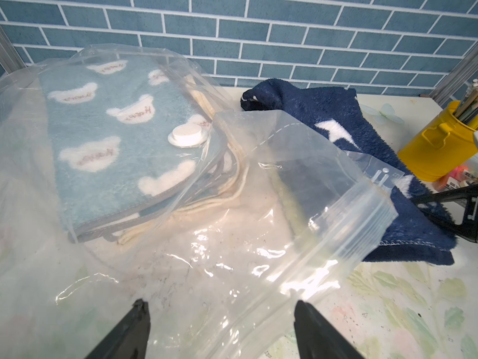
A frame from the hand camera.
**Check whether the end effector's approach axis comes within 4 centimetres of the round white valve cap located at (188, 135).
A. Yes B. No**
B

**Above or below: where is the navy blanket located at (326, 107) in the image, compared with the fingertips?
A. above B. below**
A

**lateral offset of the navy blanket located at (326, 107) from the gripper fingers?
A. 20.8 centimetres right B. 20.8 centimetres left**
A

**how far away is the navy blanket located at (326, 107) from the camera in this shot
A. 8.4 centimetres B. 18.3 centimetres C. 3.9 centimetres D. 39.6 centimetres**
D

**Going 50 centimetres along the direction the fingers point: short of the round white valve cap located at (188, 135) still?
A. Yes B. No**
B

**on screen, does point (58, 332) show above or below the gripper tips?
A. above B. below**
B

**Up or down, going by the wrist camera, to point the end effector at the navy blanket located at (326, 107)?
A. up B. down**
A

